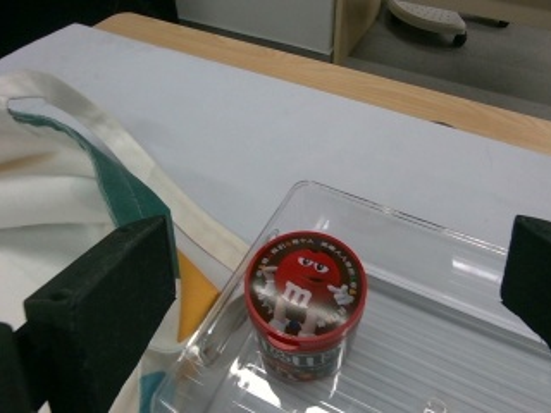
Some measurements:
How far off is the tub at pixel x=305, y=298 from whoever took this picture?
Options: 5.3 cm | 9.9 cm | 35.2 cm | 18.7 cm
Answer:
18.7 cm
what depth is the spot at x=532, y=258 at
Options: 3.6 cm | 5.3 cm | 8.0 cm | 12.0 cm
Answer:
8.0 cm
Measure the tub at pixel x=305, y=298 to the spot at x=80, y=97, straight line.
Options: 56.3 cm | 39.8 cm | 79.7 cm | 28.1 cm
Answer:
28.1 cm
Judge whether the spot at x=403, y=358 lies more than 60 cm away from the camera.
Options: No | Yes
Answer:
No
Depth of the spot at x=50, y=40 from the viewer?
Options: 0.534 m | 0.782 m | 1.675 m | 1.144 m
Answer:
0.534 m
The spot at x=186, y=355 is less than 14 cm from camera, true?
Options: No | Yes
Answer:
No
